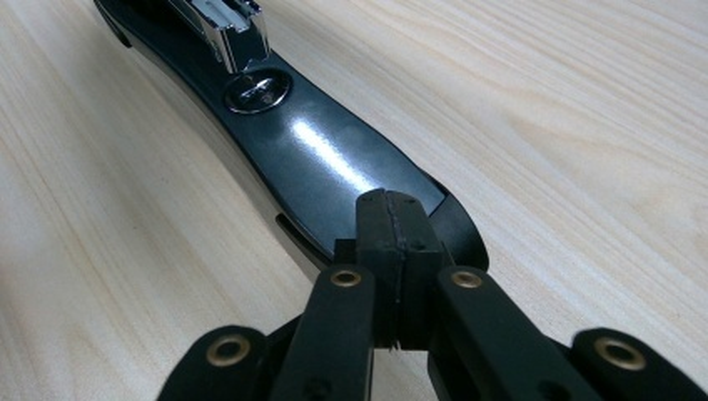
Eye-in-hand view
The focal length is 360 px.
If the chrome staple channel at pixel x=224, y=29 were pushed to the left in the image, would it end up nearer the photo's centre? Return JSON.
=> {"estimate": "no"}
Scanning the photo from top to bottom, do you reach the chrome staple channel at pixel x=224, y=29 after the round metal rivet at pixel x=259, y=91? Return JSON.
=> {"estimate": "no"}
If the camera swivels sideways, in which direction, left or right, does the chrome staple channel at pixel x=224, y=29 get centred before it is lost? Return JSON.
=> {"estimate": "left"}
